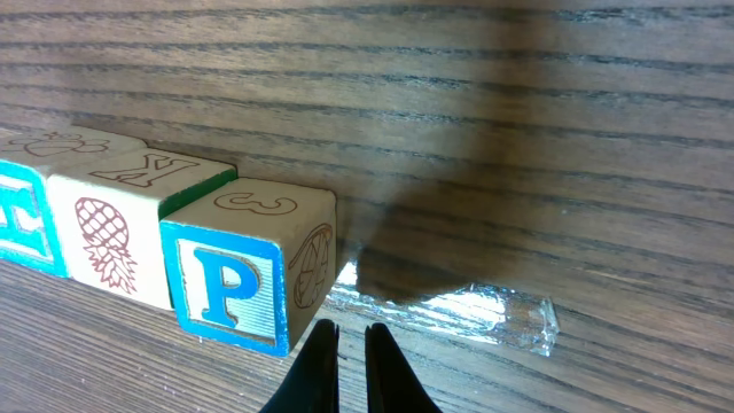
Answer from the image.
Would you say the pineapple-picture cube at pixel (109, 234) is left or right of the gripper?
I'm going with left.
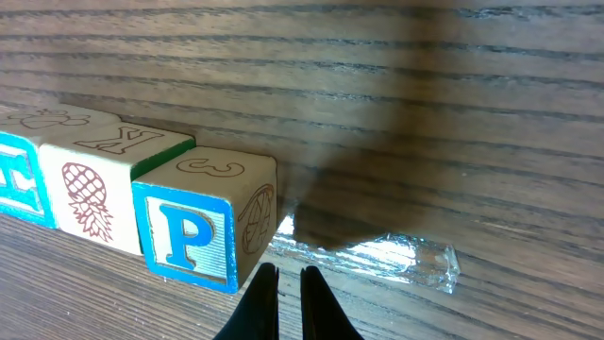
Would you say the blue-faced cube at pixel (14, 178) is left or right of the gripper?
I'm going with left.
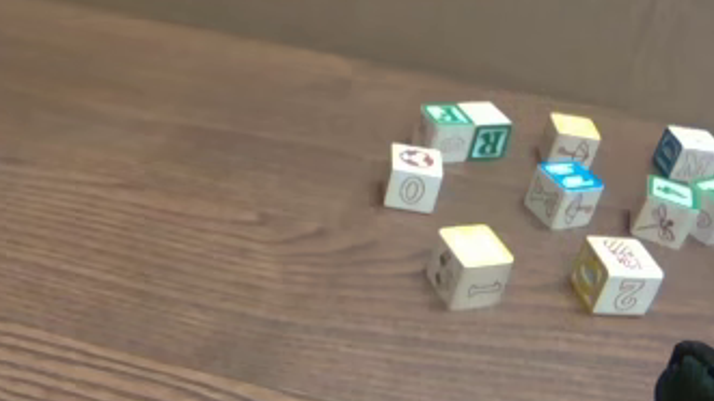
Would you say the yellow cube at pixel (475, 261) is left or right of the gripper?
I'm going with right.
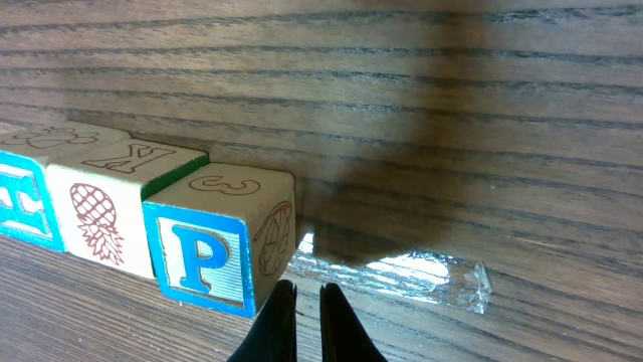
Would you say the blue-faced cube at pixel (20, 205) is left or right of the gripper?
I'm going with left.
